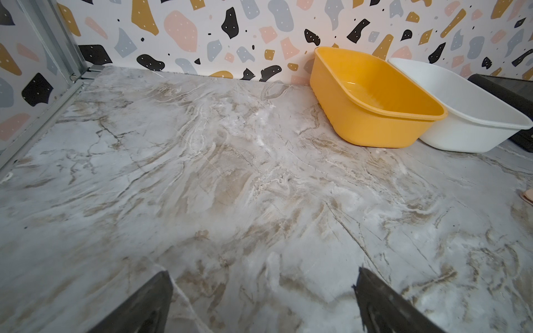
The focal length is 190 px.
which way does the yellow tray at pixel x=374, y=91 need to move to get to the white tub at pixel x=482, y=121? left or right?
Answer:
Right
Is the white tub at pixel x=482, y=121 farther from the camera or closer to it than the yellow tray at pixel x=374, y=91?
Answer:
Closer
